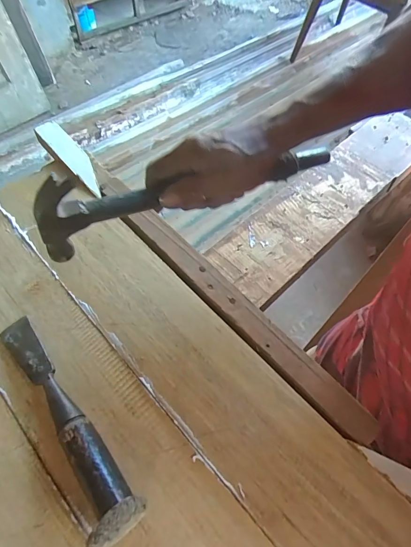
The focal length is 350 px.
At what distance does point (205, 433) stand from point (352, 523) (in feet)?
0.464

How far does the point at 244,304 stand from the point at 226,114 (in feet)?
5.135

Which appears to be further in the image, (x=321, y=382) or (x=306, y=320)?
(x=306, y=320)

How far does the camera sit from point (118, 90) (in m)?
1.688

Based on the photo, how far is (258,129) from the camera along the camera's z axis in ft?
1.089

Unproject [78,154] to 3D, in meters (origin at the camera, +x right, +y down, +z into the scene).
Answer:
(-0.190, -0.178, 0.518)

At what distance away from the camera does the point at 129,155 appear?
1496 millimetres

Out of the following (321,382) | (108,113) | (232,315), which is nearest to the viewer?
(321,382)

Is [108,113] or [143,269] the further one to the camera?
[108,113]

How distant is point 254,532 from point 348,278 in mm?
1357

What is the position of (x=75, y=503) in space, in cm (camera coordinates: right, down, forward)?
(-11.4, 20.3, 30.6)

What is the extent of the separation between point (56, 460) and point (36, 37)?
8.201ft

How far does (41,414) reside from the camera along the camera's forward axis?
1.120 feet

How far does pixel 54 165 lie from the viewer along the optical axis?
1.741ft

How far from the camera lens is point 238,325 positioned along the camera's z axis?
38.6 centimetres

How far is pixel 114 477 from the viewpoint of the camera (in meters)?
0.284

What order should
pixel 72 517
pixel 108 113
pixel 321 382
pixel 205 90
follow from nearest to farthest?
1. pixel 72 517
2. pixel 321 382
3. pixel 108 113
4. pixel 205 90

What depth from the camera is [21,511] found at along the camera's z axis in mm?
303

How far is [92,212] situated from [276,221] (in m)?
0.275

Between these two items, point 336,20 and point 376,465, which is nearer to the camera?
point 376,465

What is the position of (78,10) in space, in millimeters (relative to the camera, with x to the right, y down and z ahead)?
(-814, -1692, 2223)

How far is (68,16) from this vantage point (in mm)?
2200

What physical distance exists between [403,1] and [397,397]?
204.8 centimetres
